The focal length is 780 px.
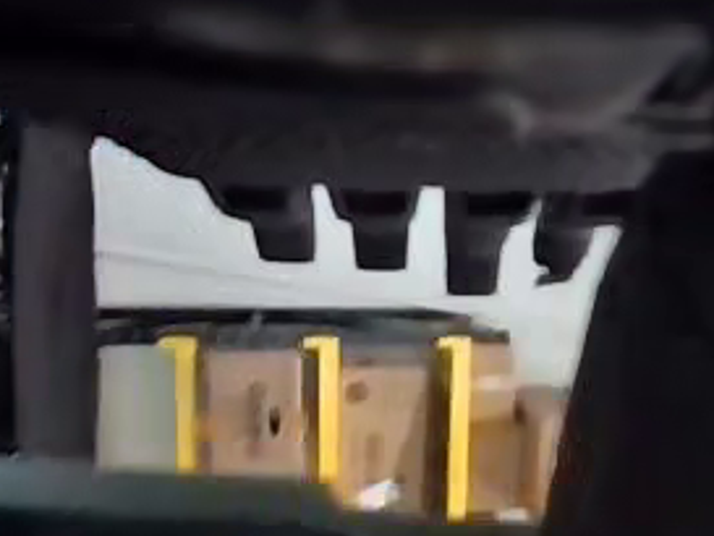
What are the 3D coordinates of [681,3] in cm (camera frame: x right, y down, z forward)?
(1.9, -1.6, 4.8)

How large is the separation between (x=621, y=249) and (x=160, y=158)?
4.5cm

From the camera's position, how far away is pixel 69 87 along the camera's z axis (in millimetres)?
60

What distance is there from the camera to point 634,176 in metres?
0.07

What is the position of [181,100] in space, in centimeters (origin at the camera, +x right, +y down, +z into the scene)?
(-1.3, -1.2, 6.0)

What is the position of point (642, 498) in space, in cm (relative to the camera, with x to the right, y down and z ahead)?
(2.0, 1.6, 5.3)

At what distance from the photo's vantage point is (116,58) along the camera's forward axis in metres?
0.06

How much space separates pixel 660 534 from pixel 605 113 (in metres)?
0.03

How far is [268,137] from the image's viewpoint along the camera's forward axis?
0.07 m

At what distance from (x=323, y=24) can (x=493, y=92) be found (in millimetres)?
12

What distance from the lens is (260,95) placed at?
2.30 inches

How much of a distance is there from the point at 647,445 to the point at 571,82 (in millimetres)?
25

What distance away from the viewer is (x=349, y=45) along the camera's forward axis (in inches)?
2.09

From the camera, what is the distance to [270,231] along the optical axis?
4.20 inches

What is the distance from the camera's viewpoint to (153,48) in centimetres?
5.5

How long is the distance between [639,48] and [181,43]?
29mm

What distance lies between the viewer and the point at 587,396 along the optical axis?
58 mm
